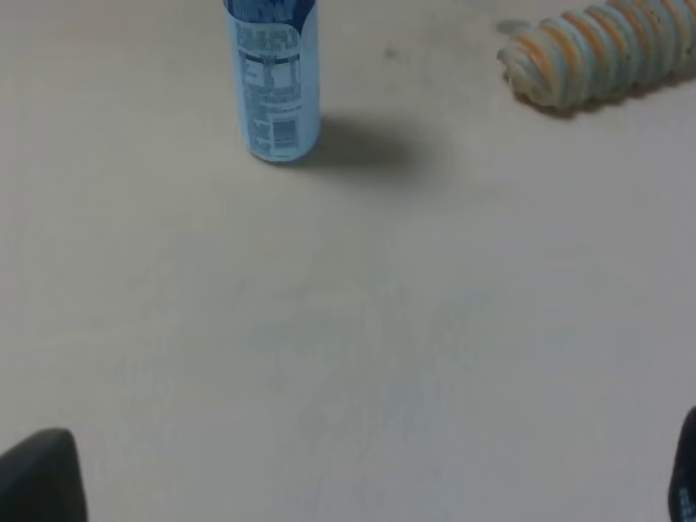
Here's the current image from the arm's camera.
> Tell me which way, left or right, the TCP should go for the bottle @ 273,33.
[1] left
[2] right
1
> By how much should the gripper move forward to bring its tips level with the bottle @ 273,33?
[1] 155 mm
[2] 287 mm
2
